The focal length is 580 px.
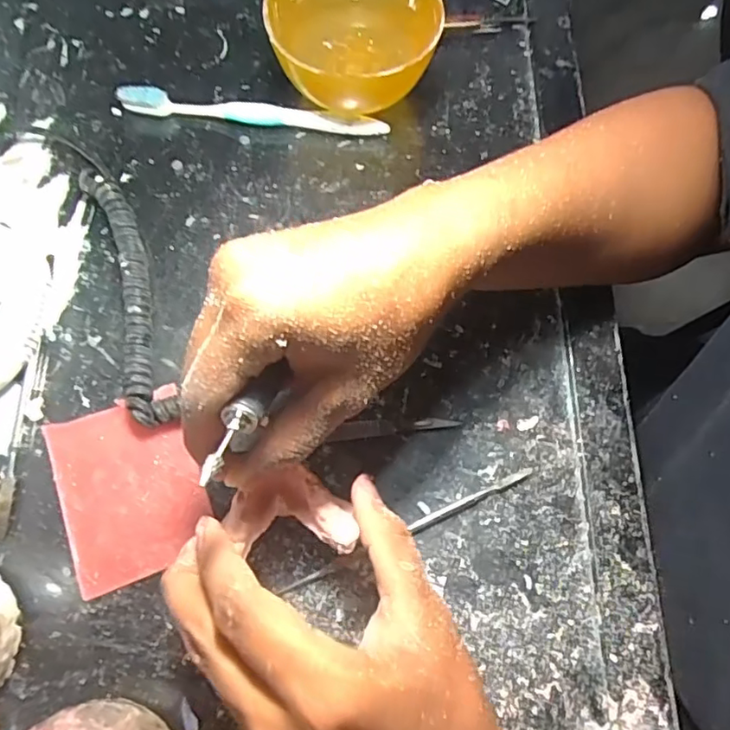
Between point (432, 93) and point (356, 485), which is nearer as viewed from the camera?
point (356, 485)

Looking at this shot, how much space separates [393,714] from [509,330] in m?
0.231

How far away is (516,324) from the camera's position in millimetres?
362

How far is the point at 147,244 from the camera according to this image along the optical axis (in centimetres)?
37.6

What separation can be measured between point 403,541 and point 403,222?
0.451 feet

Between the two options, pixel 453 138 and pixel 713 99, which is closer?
pixel 713 99

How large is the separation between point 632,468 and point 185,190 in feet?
1.095

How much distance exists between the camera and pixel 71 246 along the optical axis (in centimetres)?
37.6

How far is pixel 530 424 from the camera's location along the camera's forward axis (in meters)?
0.341

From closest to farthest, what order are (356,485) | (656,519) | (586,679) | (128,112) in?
(356,485) < (586,679) < (656,519) < (128,112)

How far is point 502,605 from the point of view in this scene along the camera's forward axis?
308 millimetres

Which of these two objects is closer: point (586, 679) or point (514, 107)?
point (586, 679)

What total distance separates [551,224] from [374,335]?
11.0 centimetres

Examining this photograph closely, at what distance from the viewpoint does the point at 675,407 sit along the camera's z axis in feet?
1.097

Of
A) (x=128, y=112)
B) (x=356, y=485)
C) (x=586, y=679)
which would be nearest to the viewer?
(x=356, y=485)

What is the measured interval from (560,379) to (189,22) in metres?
0.381

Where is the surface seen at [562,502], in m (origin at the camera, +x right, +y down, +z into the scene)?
(0.112, 0.078, 0.327)

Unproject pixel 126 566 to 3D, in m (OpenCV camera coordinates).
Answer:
(-0.128, 0.109, 0.310)

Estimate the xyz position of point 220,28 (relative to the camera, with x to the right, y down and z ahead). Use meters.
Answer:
(-0.109, -0.255, 0.435)

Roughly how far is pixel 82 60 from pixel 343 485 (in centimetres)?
36.7

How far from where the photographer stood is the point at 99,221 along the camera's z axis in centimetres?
38.1

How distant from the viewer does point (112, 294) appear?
365 millimetres

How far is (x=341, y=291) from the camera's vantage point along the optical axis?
8.50 inches
